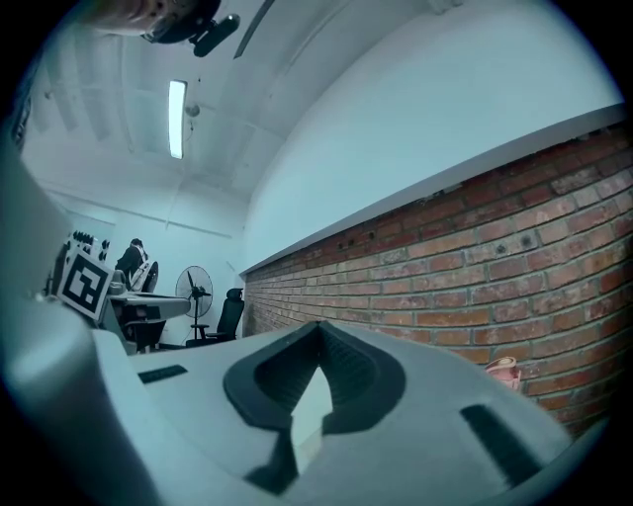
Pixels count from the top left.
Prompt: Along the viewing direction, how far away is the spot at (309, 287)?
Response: Approximately 3.1 feet

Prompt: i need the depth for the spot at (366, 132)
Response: Approximately 1.9 feet

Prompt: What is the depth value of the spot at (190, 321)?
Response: Approximately 5.8 feet

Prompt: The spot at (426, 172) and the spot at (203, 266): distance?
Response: Approximately 9.7 feet

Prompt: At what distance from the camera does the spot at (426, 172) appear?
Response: Approximately 1.2 feet

